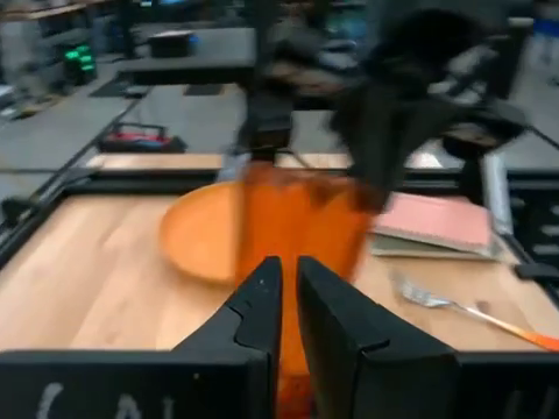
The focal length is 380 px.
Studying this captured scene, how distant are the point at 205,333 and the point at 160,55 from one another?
3.568ft

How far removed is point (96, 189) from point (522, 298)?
0.681 metres

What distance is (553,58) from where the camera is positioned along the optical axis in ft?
15.292

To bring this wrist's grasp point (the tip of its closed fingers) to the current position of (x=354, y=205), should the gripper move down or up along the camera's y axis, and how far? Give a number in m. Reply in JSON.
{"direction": "up", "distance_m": 0.022}

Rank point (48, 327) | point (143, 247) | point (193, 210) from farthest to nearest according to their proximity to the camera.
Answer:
point (193, 210) > point (143, 247) > point (48, 327)

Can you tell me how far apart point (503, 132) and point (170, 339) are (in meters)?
0.370

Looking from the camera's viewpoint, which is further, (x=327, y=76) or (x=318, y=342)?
(x=327, y=76)

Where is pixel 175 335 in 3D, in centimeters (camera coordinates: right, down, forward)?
(-11.8, 14.3, 41.8)

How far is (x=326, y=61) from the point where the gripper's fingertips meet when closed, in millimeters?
186

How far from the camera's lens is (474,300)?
1.541 ft

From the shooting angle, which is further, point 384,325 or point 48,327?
point 48,327

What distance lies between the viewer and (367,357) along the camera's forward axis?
0.058m

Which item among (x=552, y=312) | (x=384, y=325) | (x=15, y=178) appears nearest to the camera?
(x=384, y=325)

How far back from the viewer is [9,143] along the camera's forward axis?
10.039 ft

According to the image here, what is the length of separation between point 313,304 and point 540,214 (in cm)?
76.5

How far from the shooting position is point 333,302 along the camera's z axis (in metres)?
0.077

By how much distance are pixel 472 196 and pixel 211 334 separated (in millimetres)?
698

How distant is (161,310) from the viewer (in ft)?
1.475

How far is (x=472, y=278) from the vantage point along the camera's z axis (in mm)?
505

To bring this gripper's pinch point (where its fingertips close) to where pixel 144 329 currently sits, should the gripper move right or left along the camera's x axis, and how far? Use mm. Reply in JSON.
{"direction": "left", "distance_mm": 159}

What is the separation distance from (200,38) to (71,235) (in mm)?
865

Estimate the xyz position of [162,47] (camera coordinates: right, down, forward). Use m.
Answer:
(-0.317, -0.439, 1.001)

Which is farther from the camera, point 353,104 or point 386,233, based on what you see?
point 386,233

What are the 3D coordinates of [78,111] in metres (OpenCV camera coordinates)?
(-2.079, -1.018, 3.771)

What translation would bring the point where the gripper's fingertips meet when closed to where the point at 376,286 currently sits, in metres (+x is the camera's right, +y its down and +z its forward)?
(0.120, 0.079, 0.379)

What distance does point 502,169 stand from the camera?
617 mm

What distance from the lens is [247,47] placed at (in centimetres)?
110.9
